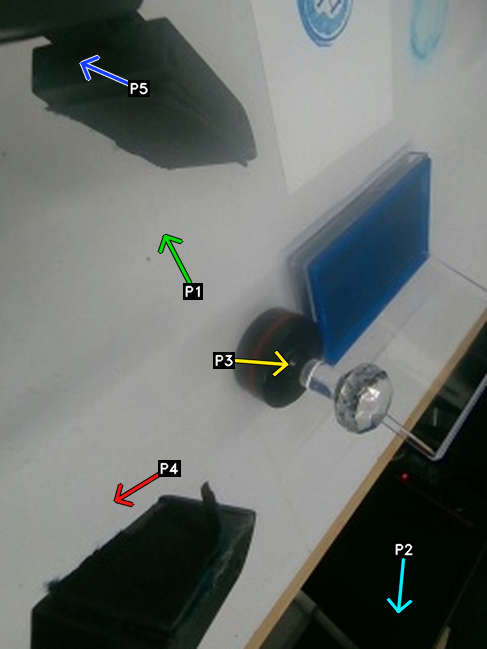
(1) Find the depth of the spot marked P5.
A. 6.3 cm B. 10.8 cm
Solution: A.
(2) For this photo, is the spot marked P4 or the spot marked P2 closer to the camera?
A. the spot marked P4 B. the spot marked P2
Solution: A.
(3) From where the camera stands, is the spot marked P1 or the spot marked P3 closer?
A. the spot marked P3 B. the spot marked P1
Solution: B.
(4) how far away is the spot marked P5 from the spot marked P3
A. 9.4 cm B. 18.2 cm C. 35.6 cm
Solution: B.
